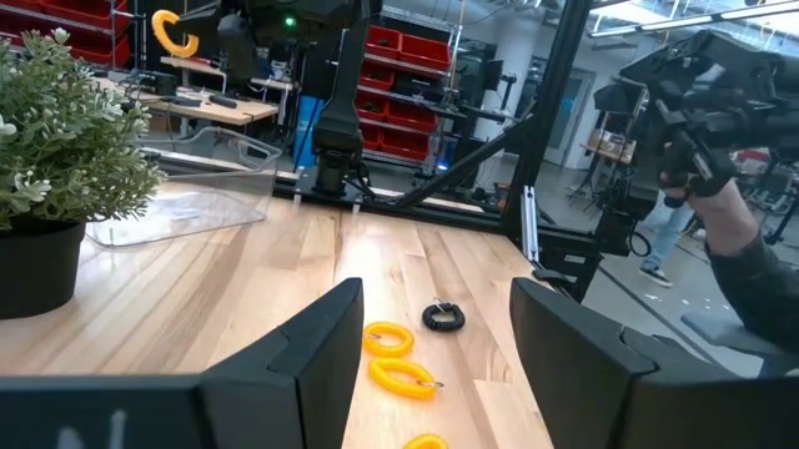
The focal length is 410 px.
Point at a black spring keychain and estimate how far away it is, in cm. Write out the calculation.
Location: (442, 307)
Edges: (425, 311), (463, 324)
Size in pixels = sqrt((463 - 425)^2 + (324 - 311)^2) = 40 px
Physical size ≈ 4.5 cm
Depth = focal length * physical size / size in pixels = 410 * 4.5 / 40 = 46.1 cm
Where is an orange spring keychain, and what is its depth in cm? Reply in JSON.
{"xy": [378, 329], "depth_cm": 42.1}
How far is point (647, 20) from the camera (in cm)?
434.9
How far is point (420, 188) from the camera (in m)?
0.809
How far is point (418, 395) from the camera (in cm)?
34.3
